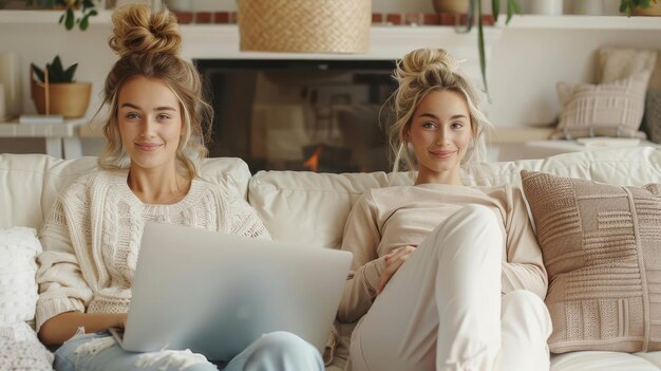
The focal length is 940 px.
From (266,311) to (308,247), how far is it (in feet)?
0.45

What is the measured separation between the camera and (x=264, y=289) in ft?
5.38

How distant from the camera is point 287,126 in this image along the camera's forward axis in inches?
182

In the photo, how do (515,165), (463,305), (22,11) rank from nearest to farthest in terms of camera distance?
(463,305) → (515,165) → (22,11)

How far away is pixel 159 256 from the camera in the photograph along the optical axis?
1.57 m

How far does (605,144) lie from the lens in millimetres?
4344

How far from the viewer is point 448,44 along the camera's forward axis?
14.9ft

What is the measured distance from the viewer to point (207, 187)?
2125 millimetres

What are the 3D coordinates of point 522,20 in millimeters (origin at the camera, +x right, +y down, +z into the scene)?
(916, -788, 4488)

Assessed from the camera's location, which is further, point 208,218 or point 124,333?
point 208,218

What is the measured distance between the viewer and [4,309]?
1.86 metres

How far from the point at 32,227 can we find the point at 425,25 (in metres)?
2.73

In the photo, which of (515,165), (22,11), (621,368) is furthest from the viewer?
(22,11)

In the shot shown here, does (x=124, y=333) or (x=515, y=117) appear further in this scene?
(x=515, y=117)

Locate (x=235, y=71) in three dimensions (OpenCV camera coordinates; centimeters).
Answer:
(-45, -55, 451)

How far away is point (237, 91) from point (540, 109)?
1546 mm

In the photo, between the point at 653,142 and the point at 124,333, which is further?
the point at 653,142

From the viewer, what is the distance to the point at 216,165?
2311 mm

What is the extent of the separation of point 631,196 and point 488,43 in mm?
2575

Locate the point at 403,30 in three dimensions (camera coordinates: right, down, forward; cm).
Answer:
(35, -73, 443)

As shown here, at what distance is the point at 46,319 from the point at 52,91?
2524 millimetres

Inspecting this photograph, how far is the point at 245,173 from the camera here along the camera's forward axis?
234cm

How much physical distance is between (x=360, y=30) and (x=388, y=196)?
82 cm
